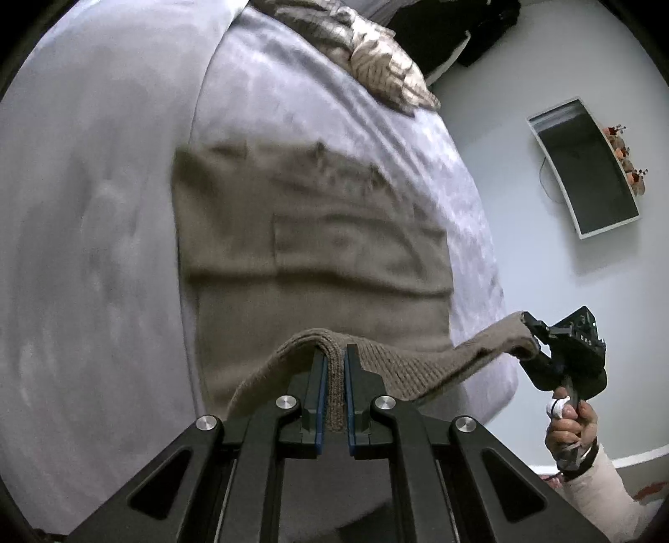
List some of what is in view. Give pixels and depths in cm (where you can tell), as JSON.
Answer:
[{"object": "grey bed cover", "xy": [105, 209]}, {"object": "wall-mounted screen", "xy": [586, 167]}, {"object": "tan knitted garment", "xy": [301, 251], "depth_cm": 31.1}, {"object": "crumpled patterned cloth", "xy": [389, 71], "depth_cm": 48.4}]

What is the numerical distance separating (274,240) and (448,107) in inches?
68.76

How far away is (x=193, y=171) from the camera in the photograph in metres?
0.24

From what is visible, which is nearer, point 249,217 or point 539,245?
point 249,217

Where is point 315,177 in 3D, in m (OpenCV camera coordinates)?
(-0.035, -0.151, 0.345)

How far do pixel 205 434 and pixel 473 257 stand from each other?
687 millimetres

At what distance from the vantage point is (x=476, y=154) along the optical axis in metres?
1.27

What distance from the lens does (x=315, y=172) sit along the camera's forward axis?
0.35 metres

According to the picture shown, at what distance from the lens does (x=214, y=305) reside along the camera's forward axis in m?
0.23

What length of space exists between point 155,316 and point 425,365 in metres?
0.24

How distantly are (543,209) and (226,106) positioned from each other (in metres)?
1.45

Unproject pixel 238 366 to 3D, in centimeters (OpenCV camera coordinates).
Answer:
(-10.0, 8.1, 23.3)

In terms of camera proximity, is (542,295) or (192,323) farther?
(542,295)

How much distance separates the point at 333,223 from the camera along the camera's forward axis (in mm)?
350

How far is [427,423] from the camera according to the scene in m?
0.07

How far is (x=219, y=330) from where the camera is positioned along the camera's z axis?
23.2 centimetres

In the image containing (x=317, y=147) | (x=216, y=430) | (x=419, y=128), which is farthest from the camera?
(x=419, y=128)

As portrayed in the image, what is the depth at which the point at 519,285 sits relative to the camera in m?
1.15
